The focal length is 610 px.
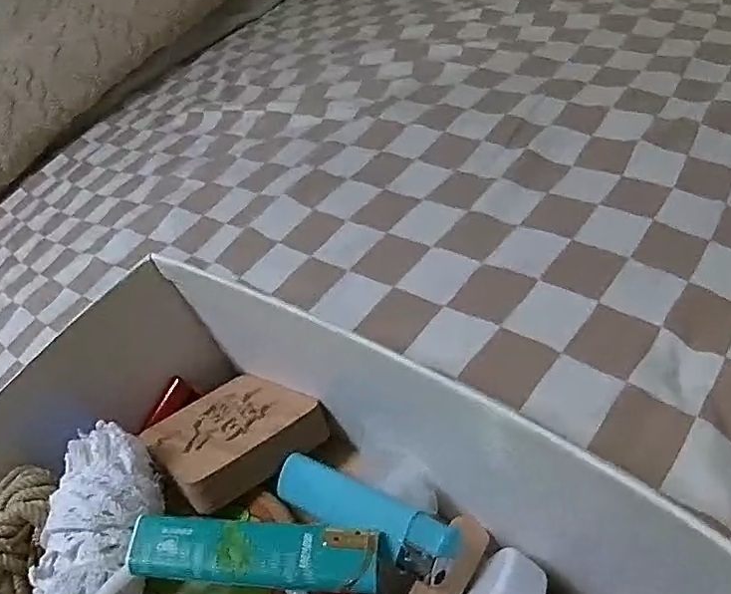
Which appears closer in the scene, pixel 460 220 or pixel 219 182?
pixel 460 220

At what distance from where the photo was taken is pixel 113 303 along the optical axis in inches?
10.07

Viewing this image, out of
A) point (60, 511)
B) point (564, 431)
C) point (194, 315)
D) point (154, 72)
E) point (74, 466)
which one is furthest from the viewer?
point (154, 72)

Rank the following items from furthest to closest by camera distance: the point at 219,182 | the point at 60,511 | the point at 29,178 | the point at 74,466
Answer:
the point at 29,178
the point at 219,182
the point at 74,466
the point at 60,511

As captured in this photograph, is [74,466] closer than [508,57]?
Yes

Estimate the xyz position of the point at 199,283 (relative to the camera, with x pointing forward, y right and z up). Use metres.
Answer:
(0.244, -0.066, 0.006)

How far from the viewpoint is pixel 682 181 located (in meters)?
0.350

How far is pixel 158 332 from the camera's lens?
0.273m

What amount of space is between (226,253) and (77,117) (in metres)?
0.527

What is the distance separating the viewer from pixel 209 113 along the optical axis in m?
0.692

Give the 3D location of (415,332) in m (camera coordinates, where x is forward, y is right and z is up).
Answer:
(0.328, 0.027, -0.018)

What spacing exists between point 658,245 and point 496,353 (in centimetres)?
12.0

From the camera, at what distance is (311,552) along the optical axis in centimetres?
17.1

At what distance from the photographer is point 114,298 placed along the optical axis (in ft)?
0.838

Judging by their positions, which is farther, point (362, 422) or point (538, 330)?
point (538, 330)

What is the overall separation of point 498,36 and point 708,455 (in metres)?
0.490

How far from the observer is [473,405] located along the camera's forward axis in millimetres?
148

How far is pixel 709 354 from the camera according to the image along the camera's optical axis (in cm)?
25.6

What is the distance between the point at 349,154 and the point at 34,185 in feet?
1.711

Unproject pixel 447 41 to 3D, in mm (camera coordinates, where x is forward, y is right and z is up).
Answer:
(615, 99, 273)

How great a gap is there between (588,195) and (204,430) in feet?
0.891

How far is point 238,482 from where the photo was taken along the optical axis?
0.216 metres

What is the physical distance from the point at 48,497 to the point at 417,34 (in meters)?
0.617
